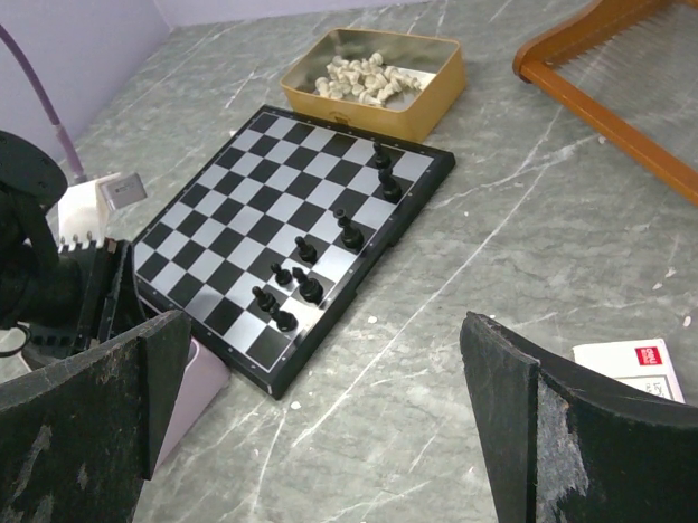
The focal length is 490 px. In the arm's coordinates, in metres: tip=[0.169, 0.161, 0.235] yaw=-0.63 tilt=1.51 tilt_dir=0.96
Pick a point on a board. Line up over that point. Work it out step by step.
Board: at (292, 170)
Going straight down, the gripper lands at: (446, 487)
Error right in the image ≈ -0.123 m
Error up in the image ≈ 0.327 m
Image right, in the arm's axes = (cos(yaw), sin(yaw)) = (cos(-0.63), sin(-0.63)) = (0.808, -0.589)
Image up, in the arm's axes = (-sin(yaw), cos(yaw)) = (0.589, 0.808)
Move = error right × image right + error up × image up = -0.123 × (0.808, -0.589) + 0.327 × (0.589, 0.808) = (0.093, 0.337) m
New position = tip + move = (0.169, 0.161) + (0.093, 0.337) = (0.262, 0.498) m
Length of the move = √(0.093² + 0.337²) = 0.350 m
Lined up to begin with (within 0.02 m)? 0.350 ≥ 0.02, so no
